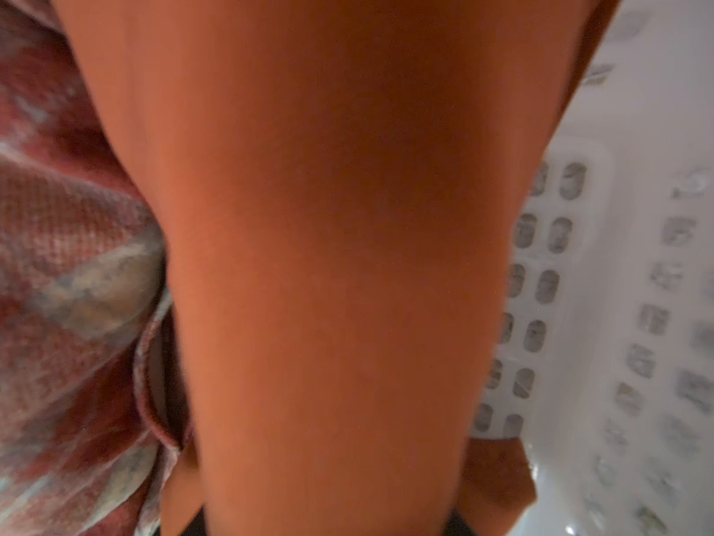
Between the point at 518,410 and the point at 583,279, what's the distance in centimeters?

About 4.9cm.

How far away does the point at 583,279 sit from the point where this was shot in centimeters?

About 10.5cm.

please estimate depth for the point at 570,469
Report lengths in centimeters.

About 11.2cm.

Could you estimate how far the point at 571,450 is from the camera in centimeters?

About 11.2cm.

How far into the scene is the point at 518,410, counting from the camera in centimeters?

About 11.7cm.

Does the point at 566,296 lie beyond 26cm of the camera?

No.

